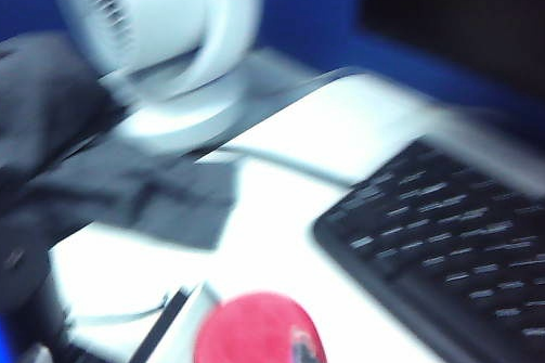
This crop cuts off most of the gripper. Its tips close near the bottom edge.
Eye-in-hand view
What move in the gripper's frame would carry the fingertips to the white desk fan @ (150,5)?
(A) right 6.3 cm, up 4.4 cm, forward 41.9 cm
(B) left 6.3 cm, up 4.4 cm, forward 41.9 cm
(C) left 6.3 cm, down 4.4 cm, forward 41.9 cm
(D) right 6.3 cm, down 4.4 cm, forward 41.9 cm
(C) left 6.3 cm, down 4.4 cm, forward 41.9 cm
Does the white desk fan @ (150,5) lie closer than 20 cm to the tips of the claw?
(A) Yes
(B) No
(B) No
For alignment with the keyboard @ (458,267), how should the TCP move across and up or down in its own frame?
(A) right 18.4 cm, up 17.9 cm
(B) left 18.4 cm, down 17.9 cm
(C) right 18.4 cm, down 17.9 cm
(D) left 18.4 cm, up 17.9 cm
(C) right 18.4 cm, down 17.9 cm
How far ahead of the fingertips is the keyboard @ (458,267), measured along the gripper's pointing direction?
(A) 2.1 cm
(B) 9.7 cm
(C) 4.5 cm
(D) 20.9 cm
(D) 20.9 cm
